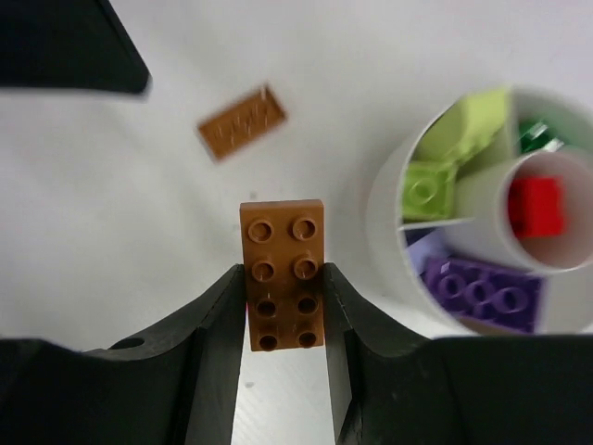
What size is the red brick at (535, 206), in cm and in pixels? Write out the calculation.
True size ≈ 3.2 cm
Endpoints: (533, 176), (538, 237)
Size in pixels = sqrt((538 - 533)^2 + (237 - 176)^2) = 61 px
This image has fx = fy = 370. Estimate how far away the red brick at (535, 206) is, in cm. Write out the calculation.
Depth = focal length * true size / size in pixels = 370 * 3.2 / 61 = 19.4 cm
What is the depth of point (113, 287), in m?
0.272
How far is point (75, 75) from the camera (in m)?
0.139
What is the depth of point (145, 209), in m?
0.278
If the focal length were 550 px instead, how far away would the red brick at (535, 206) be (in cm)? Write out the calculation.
Depth = focal length * true size / size in pixels = 550 * 3.2 / 61 = 28.9 cm
